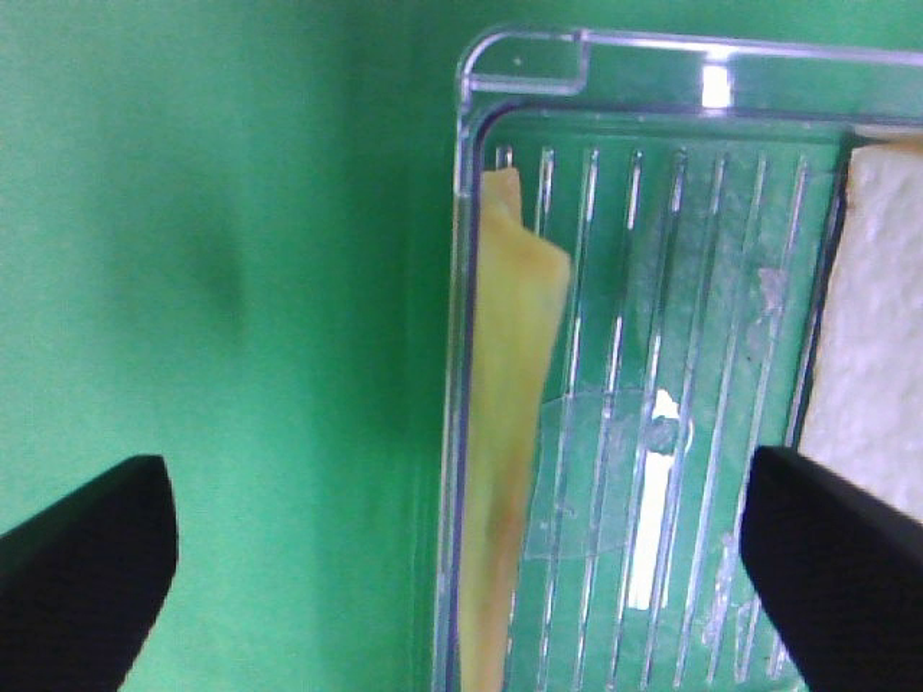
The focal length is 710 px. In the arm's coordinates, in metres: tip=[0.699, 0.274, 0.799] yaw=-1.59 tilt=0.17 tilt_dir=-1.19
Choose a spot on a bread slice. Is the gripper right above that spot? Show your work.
Bread slice: pixel (863, 421)
Going straight down, the gripper lands at: (413, 364)
Offset right in the picture ≈ 0.108 m
Offset up in the picture ≈ -0.009 m
Picture right, in the arm's axes = (cos(yaw), sin(yaw)) = (cos(-1.59), sin(-1.59)) = (-0.019, -1.000)
Picture up, in the arm's axes = (-sin(yaw), cos(yaw)) = (1.000, -0.019)
Move = offset right · picture right + offset up · picture up = 0.108 · (-0.019, -1.000) + (-0.009) · (1.000, -0.019) = (-0.011, -0.108) m
Target = tip + move = (0.699, 0.274) + (-0.011, -0.108) = (0.688, 0.166) m
Length of the move = √((-0.011)² + (-0.108)²) = 0.109 m
Lined up (within 0.02 m)? 0.109 ≥ 0.02, so no
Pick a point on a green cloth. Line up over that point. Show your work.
Green cloth: pixel (225, 172)
Going straight down, the gripper lands at: (413, 364)
Offset right in the picture ≈ -0.043 m
Offset up in the picture ≈ 0.048 m
Picture right, in the arm's axes = (cos(yaw), sin(yaw)) = (cos(-1.59), sin(-1.59)) = (-0.019, -1.000)
Picture up, in the arm's axes = (-sin(yaw), cos(yaw)) = (1.000, -0.019)
Move = offset right · picture right + offset up · picture up = -0.043 · (-0.019, -1.000) + 0.048 · (1.000, -0.019) = (0.049, 0.042) m
Target = tip + move = (0.699, 0.274) + (0.049, 0.042) = (0.748, 0.316) m
Length of the move = √(0.049² + 0.042²) = 0.065 m
Already lined up (within 0.02 m)? 0.065 ≥ 0.02, so no
